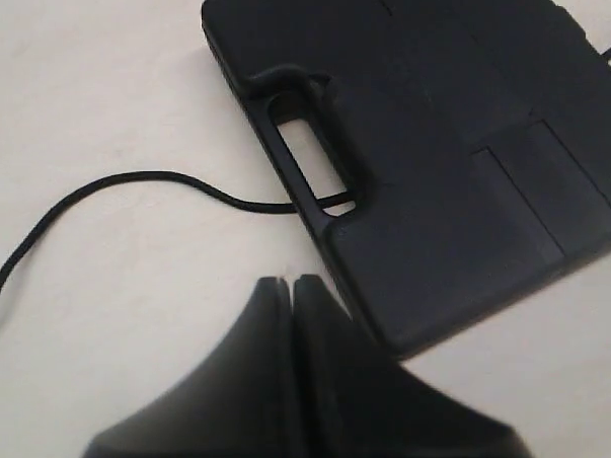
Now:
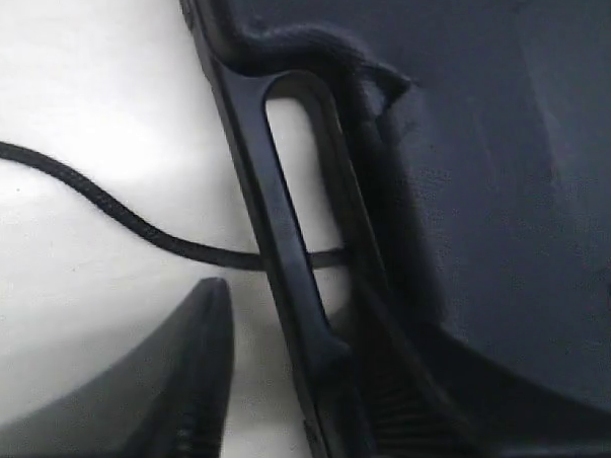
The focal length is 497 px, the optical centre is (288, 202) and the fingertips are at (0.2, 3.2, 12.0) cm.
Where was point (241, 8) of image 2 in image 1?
[241, 65]
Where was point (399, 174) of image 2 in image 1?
[336, 118]
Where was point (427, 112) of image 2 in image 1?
[342, 85]
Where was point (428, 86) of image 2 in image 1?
[340, 74]
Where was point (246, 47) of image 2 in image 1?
[250, 85]
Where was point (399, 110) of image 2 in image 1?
[329, 89]
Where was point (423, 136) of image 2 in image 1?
[342, 96]
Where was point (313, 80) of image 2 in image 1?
[292, 95]
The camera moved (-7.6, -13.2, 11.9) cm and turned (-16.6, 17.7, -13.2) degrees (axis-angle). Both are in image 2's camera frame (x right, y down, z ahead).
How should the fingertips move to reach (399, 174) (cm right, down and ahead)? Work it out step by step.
Match in image 1: (336, 118)
Lens distortion: small
With the camera's turn undone = (336, 118) rotated by (16.6, -17.7, 13.2) degrees = (216, -48)
Parallax in y = -48 − 174 = -222 px
Pixels from centre = -48 − 202 = -250 px
Depth = (focal length × move down − pixels from centre × move ahead) ÷ parallax = (497 × (-13.2) − (-250) × 11.9) ÷ (-222) = (-6560.4 − (-2975)) ÷ (-222) = -3585.4 ÷ (-222) = 16.2 cm
Right of the camera = (x − centre x) × depth ÷ focal length = (399 − 288) × 16.2 ÷ 497 = 3.6 cm
Down from the camera = (y − centre y) × depth ÷ focal length = (174 − 202) × 16.2 ÷ 497 = -0.9 cm
From the fingertips = (right, down, depth) − fingertips = (3.6, -0.9, 16.2) − (0.2, 3.2, 12.0) = (3.4, -4.1, 4.2) cm
Between the fingers? no
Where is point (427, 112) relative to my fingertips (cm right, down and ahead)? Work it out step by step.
Match in image 1: (342, 85)
Lens distortion: small
With the camera's turn undone = (342, 85) rotated by (16.6, -17.7, 13.2) degrees = (232, -85)
Parallax in y = -85 − 112 = -197 px
Pixels from centre = -85 − 202 = -287 px
Depth = (focal length × move down − pixels from centre × move ahead) ÷ parallax = (497 × (-13.2) − (-287) × 11.9) ÷ (-197) = (-6560.4 − (-3415.3)) ÷ (-197) = -3145.1 ÷ (-197) = 16.0 cm
Right of the camera = (x − centre x) × depth ÷ focal length = (427 − 288) × 16.0 ÷ 497 = 4.5 cm
Down from the camera = (y − centre y) × depth ÷ focal length = (112 − 202) × 16.0 ÷ 497 = -2.9 cm
From the fingertips = (right, down, depth) − fingertips = (4.5, -2.9, 16.0) − (0.2, 3.2, 12.0) = (4.3, -6.1, 4.0) cm
Between the fingers? no
